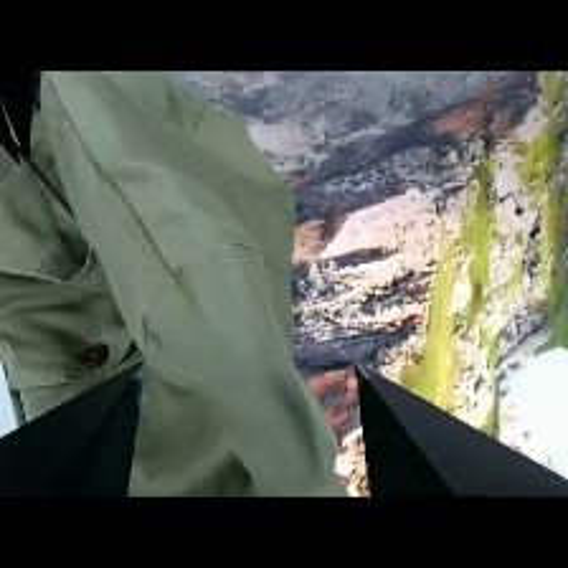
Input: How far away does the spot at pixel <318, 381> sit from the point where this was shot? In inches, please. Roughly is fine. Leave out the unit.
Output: 21
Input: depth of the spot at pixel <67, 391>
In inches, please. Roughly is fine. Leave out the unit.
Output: 21
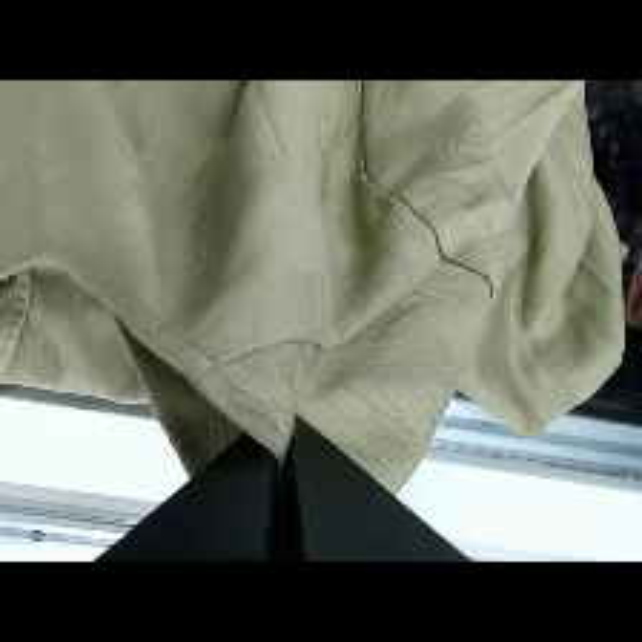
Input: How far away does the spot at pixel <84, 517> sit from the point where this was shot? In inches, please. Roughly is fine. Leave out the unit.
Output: 17
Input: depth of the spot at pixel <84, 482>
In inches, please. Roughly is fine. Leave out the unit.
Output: 17
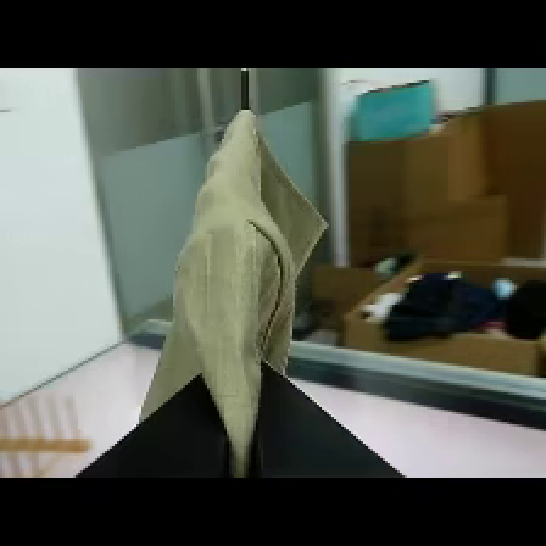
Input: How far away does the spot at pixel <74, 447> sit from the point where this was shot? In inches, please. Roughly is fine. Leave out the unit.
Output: 41
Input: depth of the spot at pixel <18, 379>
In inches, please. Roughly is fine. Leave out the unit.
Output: 51
